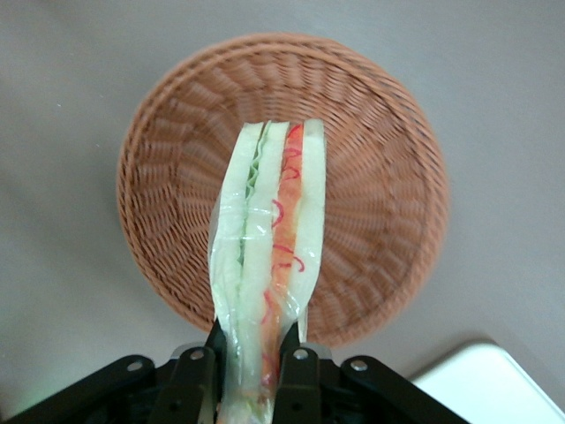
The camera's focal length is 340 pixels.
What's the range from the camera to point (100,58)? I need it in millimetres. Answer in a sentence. The z-distance from the camera to point (100,58) is 329 mm.
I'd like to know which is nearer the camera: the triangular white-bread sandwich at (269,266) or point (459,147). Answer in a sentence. Checking the triangular white-bread sandwich at (269,266) against point (459,147), the one with less depth is the triangular white-bread sandwich at (269,266).
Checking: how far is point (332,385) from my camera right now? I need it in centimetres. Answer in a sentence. Point (332,385) lies at roughly 10.7 cm from the camera.
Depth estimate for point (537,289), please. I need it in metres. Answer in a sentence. Relative to the camera, point (537,289) sits at a depth of 0.355 m.
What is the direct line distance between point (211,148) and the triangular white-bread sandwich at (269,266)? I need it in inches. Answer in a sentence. A string stretched from point (211,148) to the triangular white-bread sandwich at (269,266) would measure 8.9 in.
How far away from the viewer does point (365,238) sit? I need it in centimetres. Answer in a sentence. Point (365,238) lies at roughly 34.3 cm from the camera.
